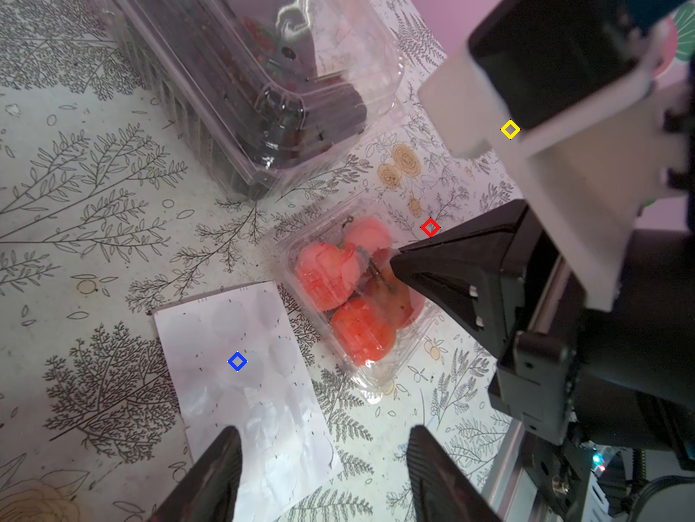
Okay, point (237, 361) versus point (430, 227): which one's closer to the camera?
point (237, 361)
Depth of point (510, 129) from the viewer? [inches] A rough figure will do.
3
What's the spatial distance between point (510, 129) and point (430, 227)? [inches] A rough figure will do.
9
